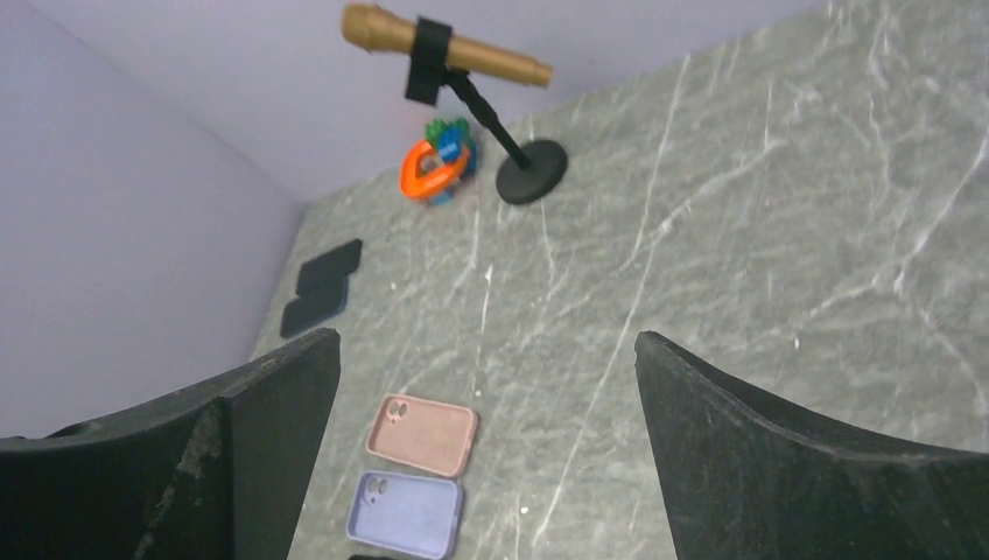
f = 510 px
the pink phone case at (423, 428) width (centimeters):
7.5
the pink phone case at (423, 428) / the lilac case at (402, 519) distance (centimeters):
10.0
